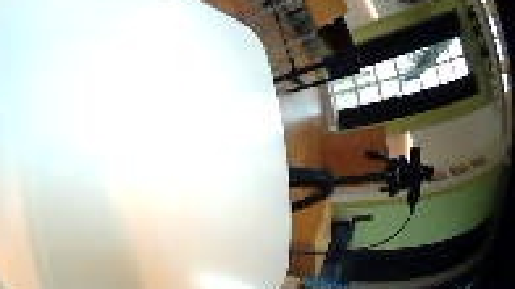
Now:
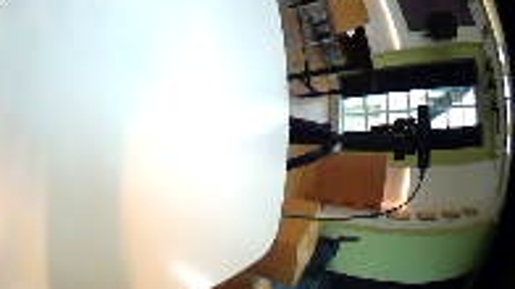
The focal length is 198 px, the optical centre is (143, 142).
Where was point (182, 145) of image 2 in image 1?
[205, 265]
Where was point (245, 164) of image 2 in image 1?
[255, 241]
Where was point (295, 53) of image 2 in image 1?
[278, 54]
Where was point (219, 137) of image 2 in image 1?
[232, 240]
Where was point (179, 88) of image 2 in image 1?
[197, 227]
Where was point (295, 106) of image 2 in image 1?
[286, 103]
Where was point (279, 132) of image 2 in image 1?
[282, 192]
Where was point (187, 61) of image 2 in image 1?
[200, 199]
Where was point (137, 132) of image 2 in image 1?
[172, 277]
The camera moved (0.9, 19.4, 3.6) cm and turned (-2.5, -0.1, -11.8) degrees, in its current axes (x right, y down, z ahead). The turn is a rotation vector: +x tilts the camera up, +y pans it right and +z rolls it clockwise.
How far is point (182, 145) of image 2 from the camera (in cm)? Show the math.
In image 1: (205, 265)
Lens distortion: too large to triangulate
Depth ≈ 24.5 cm
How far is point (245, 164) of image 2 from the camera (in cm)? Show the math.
In image 1: (255, 241)
Lens distortion: too large to triangulate
Depth ≈ 31.8 cm
